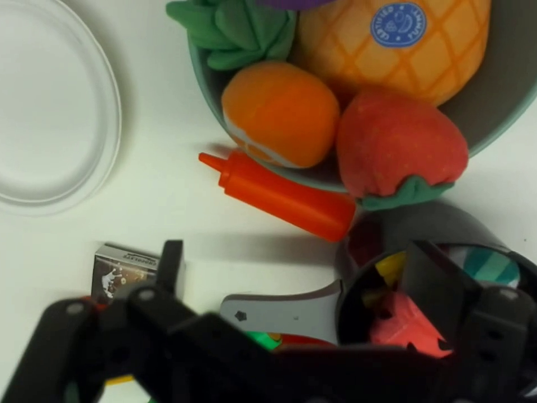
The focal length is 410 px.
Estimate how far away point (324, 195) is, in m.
0.281
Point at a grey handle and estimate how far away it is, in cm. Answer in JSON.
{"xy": [285, 314], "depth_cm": 25.9}
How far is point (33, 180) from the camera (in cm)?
34.8
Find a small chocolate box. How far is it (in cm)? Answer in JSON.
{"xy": [116, 277], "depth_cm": 34.3}
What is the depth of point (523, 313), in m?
0.107
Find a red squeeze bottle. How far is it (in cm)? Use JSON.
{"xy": [289, 196], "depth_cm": 27.9}
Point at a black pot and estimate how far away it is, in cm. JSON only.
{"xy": [436, 220], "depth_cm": 24.7}
